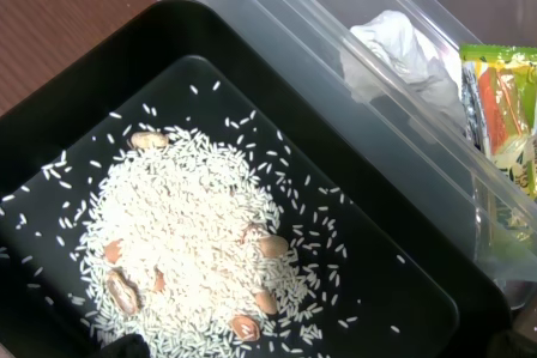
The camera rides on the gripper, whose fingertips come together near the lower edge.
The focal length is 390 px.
What three-part shift, in the hand's frame, reaches the shallow black rectangular tub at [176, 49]? Measure in inches. Round it.
Answer: left by 3; up by 2; forward by 7
